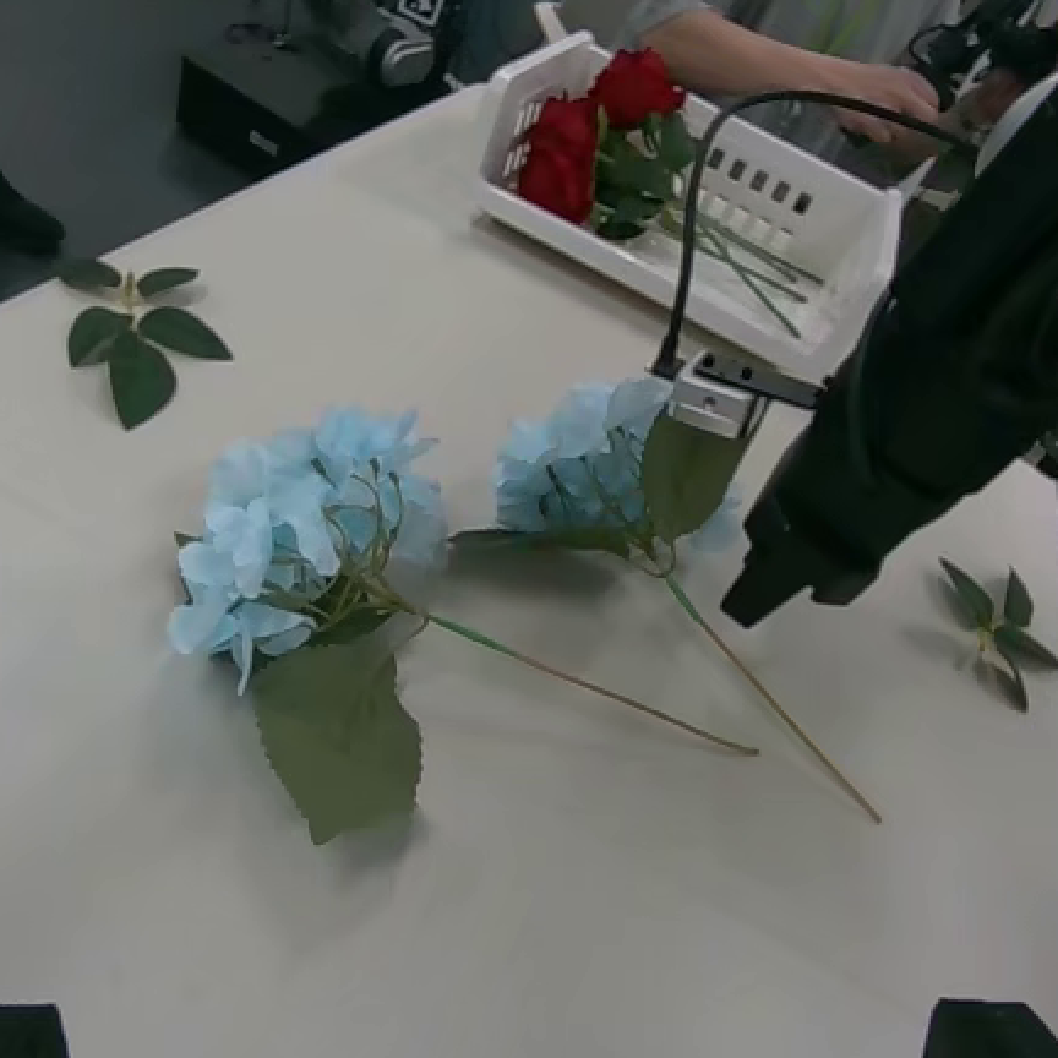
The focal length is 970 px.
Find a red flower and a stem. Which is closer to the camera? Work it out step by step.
Red flower: at (630, 89), depth ~ 87.1 cm
Stem: at (672, 584), depth ~ 58.3 cm
Comparison: 58.3 < 87.1
Answer: stem
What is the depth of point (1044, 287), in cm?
35.9
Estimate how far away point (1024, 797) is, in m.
0.567
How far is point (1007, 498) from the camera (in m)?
0.826
